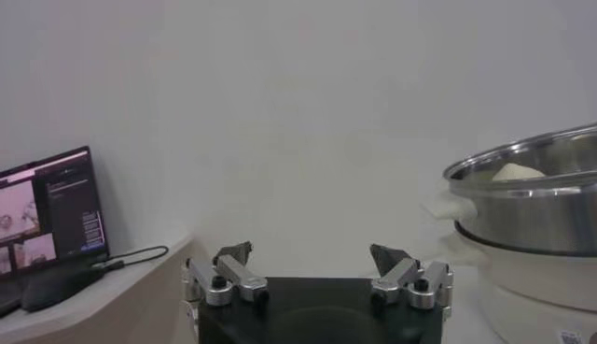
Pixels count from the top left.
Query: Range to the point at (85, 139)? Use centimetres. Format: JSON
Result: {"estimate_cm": 70.8}
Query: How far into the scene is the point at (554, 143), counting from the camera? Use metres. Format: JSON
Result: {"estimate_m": 0.454}
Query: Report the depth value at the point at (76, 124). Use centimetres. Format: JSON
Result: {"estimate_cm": 70.7}
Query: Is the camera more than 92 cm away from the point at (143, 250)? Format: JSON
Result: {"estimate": false}
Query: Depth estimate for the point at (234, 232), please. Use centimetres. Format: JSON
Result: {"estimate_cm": 69.8}
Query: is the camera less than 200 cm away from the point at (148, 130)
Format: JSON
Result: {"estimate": true}
